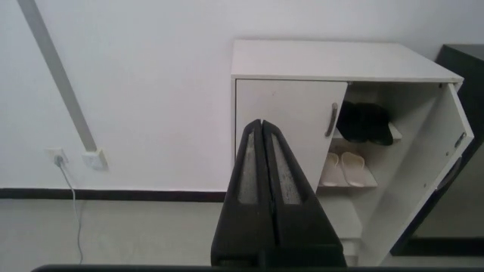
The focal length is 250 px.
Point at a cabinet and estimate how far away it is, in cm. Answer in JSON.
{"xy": [340, 60], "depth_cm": 54.0}
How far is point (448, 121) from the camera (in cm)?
51.8
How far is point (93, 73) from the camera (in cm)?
72.7
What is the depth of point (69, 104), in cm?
77.1
